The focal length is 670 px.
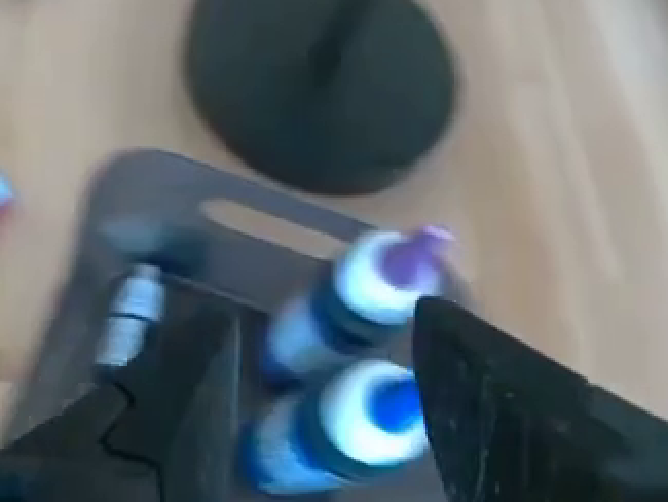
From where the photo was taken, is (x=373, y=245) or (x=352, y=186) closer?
(x=373, y=245)

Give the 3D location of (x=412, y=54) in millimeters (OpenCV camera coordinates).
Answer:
(42, -107, 367)

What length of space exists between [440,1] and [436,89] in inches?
4.19

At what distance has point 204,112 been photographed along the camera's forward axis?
1.067ft

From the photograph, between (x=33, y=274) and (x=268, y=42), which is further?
(x=268, y=42)

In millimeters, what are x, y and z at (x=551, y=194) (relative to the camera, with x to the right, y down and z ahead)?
(123, -33, 398)

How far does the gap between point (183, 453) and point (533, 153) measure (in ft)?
1.205

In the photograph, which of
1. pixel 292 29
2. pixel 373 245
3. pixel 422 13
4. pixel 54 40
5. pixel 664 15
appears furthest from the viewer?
pixel 664 15

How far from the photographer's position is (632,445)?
0.064 meters

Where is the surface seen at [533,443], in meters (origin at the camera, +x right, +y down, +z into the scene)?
(0.020, 0.019, 0.070)

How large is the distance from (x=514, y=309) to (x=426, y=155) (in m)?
0.090

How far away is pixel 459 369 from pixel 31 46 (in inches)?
11.73

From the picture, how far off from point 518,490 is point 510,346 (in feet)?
0.062

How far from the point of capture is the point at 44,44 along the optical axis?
31.2 cm

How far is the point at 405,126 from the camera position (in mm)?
344

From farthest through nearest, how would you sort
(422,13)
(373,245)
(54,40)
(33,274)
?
(422,13) > (54,40) > (33,274) > (373,245)

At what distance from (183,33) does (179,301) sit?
15.1 cm

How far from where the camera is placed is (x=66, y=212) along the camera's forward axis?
282mm

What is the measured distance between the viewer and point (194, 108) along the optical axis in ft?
1.084

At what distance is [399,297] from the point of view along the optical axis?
21.1 centimetres

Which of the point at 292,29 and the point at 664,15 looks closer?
the point at 292,29

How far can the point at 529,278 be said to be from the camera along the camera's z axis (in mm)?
365

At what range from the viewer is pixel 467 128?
1.301 ft
